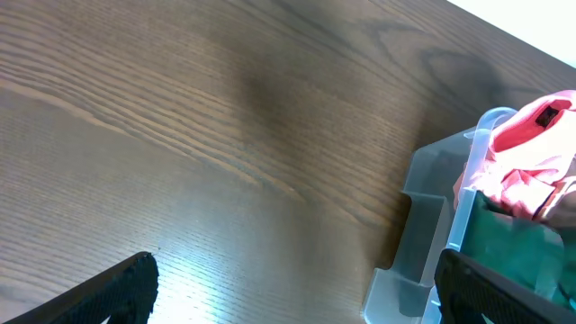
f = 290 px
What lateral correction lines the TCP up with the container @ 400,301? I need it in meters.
Roughly 0.122 m right.

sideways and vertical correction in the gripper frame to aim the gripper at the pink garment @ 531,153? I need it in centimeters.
Move the gripper 20.3 cm right and 2.7 cm down.

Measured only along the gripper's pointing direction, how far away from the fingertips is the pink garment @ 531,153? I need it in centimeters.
Something like 15.1 cm.

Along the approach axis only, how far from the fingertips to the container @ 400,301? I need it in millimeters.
Roughly 146 mm ahead of the tips.

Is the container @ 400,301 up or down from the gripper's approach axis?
In the gripper frame, the vertical direction toward the container @ 400,301 is down.

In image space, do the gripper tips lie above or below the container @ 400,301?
In the image, the gripper tips are above the container @ 400,301.

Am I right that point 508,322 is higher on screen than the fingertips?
No.

